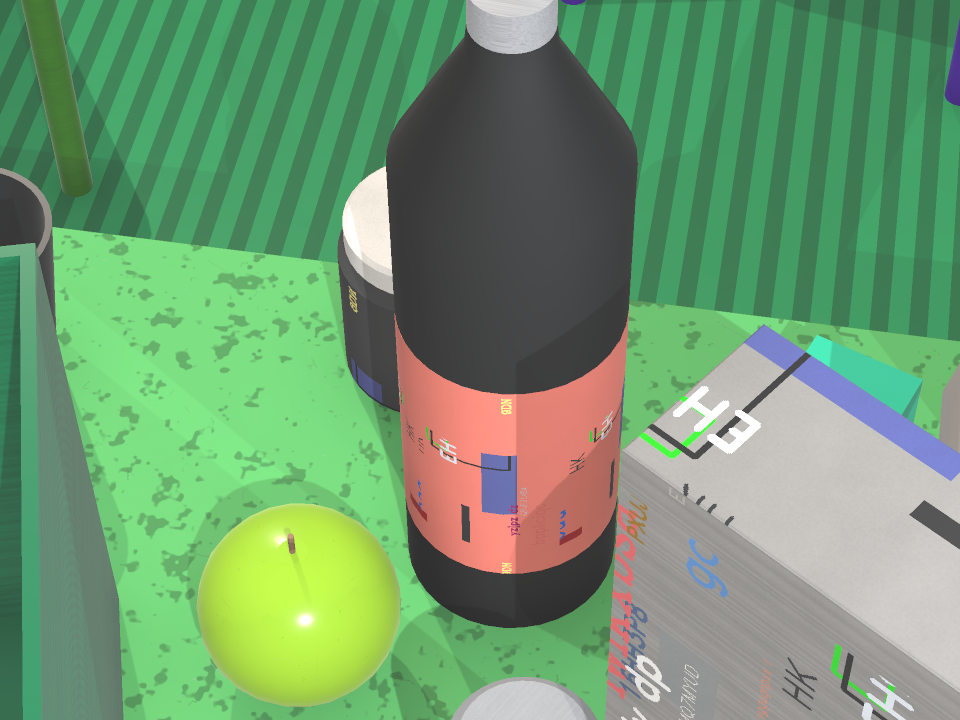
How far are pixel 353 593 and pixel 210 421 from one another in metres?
0.17

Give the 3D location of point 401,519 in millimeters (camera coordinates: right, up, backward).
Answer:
(-34, -69, -986)

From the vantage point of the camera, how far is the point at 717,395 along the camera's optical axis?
0.62m

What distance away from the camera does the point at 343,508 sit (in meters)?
0.99

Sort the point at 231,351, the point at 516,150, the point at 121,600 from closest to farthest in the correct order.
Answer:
the point at 516,150, the point at 121,600, the point at 231,351

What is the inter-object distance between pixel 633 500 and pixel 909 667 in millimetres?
92

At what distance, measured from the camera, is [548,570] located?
3.026 ft

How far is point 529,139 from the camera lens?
2.482 feet

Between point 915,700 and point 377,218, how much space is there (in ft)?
1.45

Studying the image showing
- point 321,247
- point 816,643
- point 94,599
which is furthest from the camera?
point 321,247

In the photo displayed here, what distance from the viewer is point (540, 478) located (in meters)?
0.87

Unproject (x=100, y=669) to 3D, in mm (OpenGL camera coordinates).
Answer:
(-142, -116, -856)

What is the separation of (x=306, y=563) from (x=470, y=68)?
0.23m

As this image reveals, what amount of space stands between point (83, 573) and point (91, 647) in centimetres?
2.7

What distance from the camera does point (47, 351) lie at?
31.27 inches

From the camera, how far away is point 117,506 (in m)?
0.99

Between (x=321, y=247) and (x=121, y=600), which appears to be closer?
(x=121, y=600)

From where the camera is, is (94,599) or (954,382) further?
(94,599)

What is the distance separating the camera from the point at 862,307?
6.387 ft

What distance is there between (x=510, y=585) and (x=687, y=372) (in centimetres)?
16.2

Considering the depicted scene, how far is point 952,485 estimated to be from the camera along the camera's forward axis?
604 millimetres

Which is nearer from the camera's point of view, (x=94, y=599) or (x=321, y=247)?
(x=94, y=599)

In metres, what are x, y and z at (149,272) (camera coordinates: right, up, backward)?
(-0.156, 0.041, -1.078)
